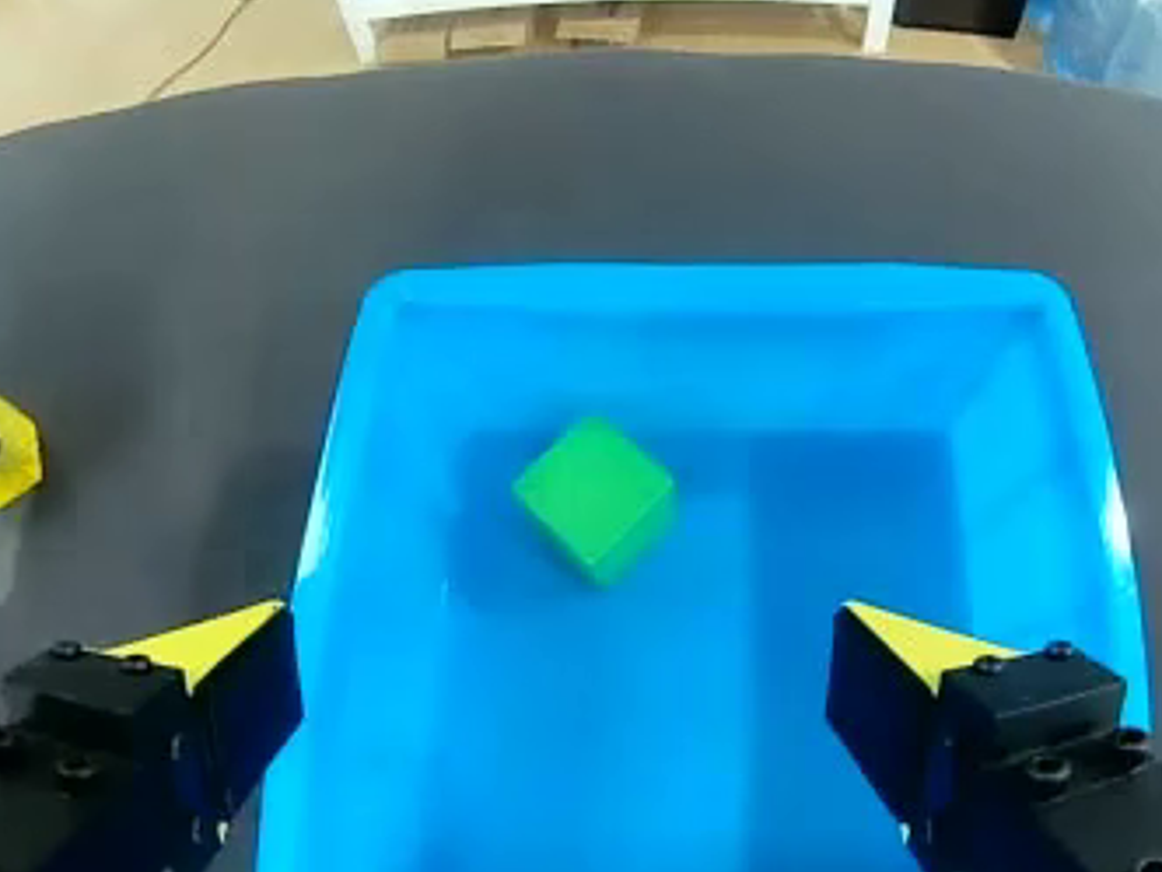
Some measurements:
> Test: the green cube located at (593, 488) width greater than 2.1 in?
No.
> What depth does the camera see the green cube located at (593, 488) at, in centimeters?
Around 18.3 cm.
